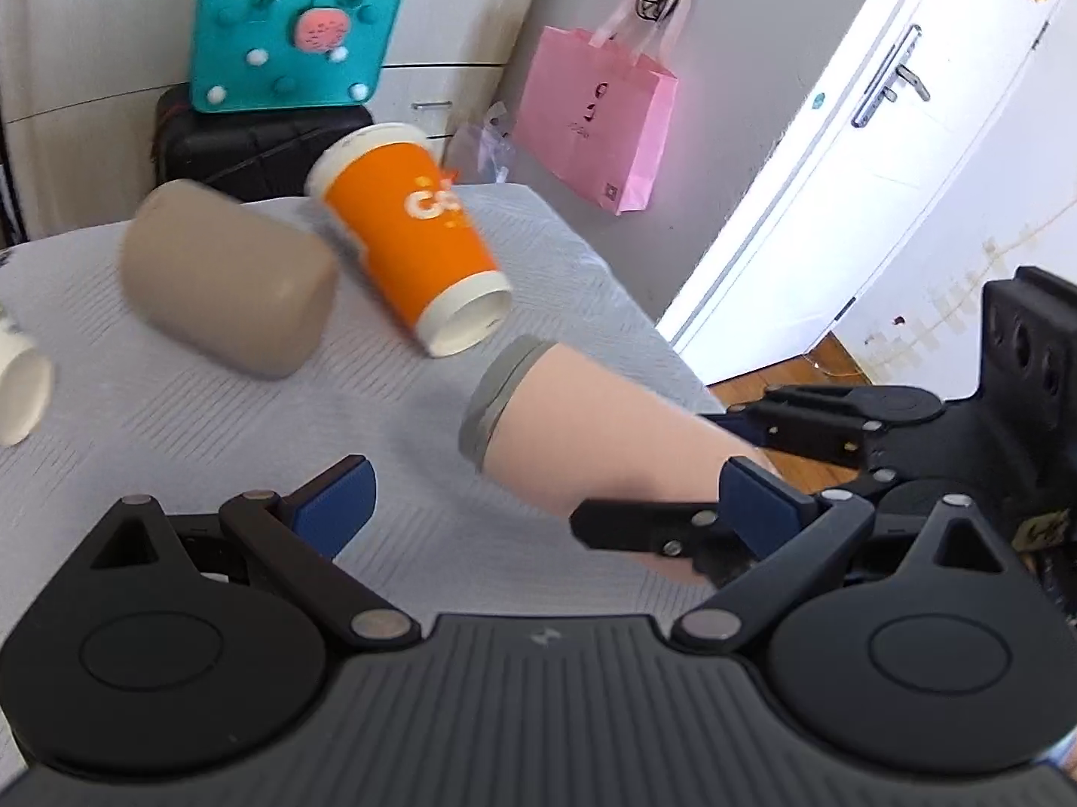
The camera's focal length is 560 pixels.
the orange paper cup located at 377,179 vs the white patterned cloth located at 143,414, which is further away orange paper cup
Jaw opening for the orange paper cup located at 377,179, in centimeters? 6.7
Compare the depth of the teal bag located at 286,33 and the pink bag located at 595,108; which is closer to the camera? teal bag
